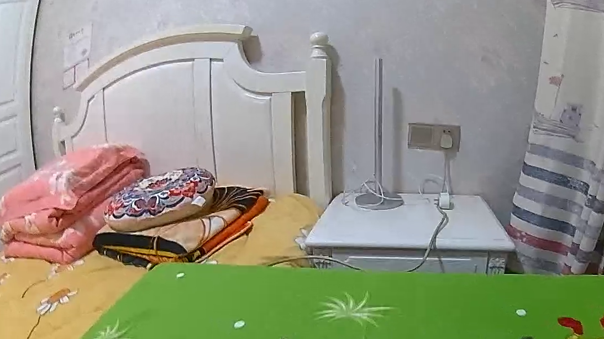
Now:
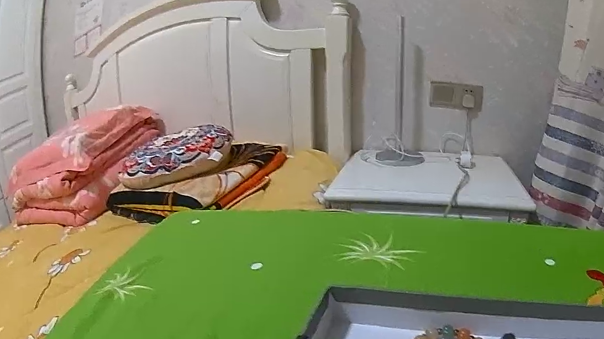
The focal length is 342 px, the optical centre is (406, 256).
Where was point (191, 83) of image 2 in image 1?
[175, 123]
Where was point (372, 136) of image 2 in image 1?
[352, 179]
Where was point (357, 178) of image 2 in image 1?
[337, 222]
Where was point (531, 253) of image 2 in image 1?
[503, 305]
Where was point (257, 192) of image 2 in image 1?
[240, 238]
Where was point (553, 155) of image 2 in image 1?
[530, 193]
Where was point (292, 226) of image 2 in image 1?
[273, 282]
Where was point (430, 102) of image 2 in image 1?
[408, 144]
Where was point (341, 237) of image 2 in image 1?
[319, 294]
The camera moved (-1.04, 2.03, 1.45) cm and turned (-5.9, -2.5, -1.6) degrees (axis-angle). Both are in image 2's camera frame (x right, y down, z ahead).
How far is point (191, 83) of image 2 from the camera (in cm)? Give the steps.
Same point in image 1: (175, 123)
Lens distortion: too large to triangulate
Estimated depth ≈ 96.8 cm
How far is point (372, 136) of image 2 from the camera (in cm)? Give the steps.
Same point in image 1: (352, 179)
Lens distortion: too large to triangulate
Estimated depth ≈ 111.6 cm
